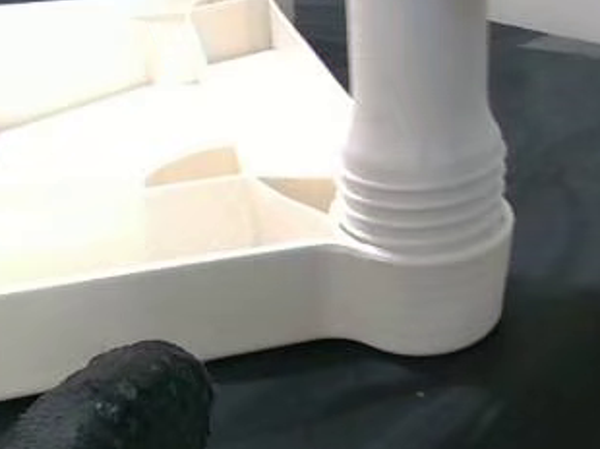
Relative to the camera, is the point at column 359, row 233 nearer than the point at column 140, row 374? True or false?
false
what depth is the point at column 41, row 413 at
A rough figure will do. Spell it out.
seven centimetres
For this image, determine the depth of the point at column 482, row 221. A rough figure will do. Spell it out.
twenty-four centimetres
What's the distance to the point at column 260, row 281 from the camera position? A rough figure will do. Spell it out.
twenty-five centimetres
